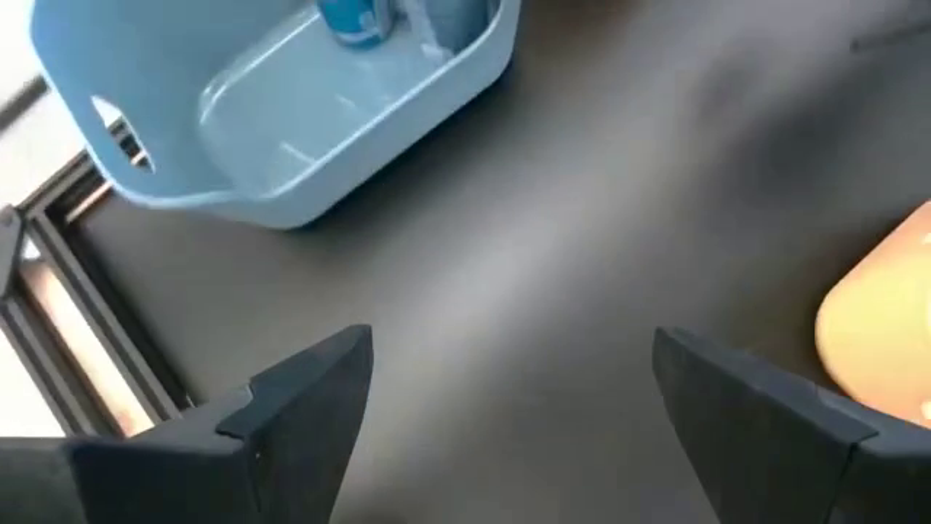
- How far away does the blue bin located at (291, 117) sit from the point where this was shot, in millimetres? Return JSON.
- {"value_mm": 365}
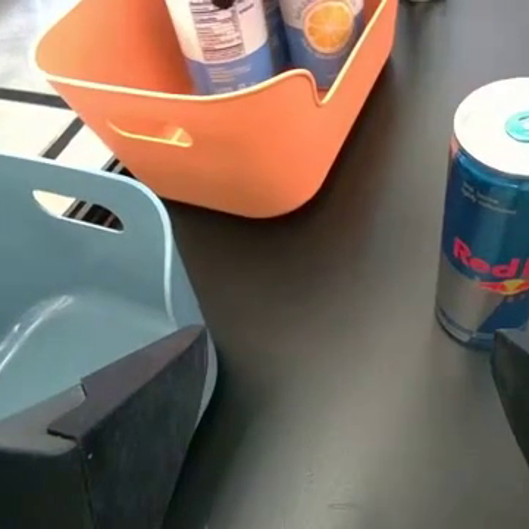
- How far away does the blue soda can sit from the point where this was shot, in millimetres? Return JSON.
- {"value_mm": 168}
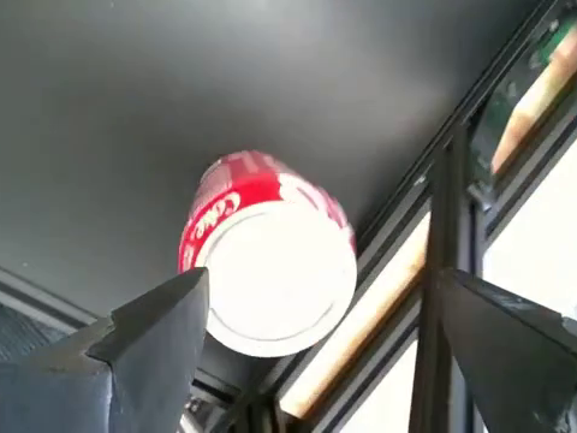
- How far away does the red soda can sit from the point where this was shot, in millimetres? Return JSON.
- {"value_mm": 131}
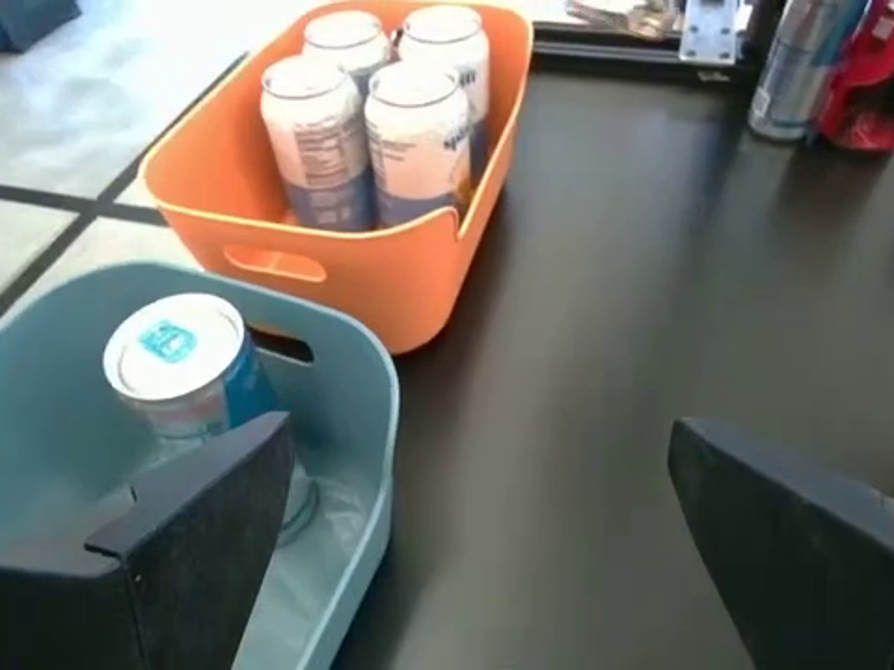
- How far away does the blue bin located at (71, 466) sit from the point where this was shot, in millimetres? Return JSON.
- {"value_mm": 321}
